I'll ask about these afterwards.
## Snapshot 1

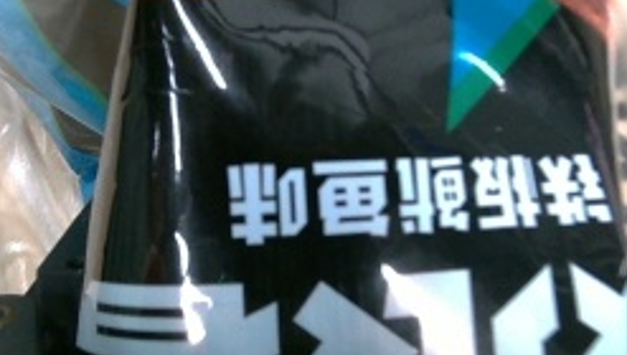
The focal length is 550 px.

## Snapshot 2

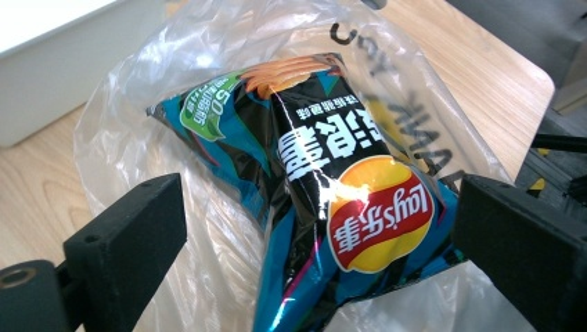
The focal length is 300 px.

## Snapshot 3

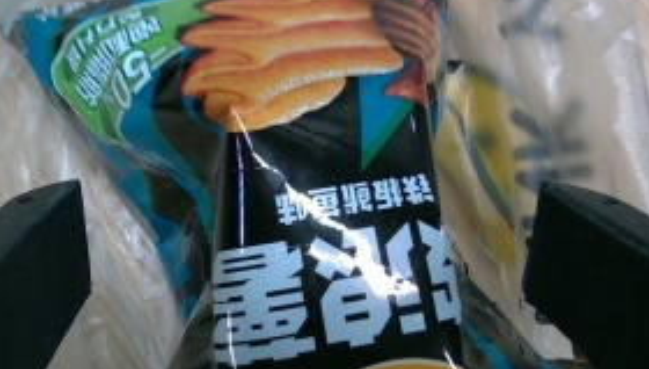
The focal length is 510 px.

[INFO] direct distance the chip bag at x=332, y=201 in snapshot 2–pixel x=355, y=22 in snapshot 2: 189 mm
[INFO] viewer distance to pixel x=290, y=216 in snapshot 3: 104 mm
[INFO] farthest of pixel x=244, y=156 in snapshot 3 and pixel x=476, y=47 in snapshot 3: Pixel x=476, y=47 in snapshot 3
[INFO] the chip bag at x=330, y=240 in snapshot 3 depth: 105 mm
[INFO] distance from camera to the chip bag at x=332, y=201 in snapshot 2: 136 mm
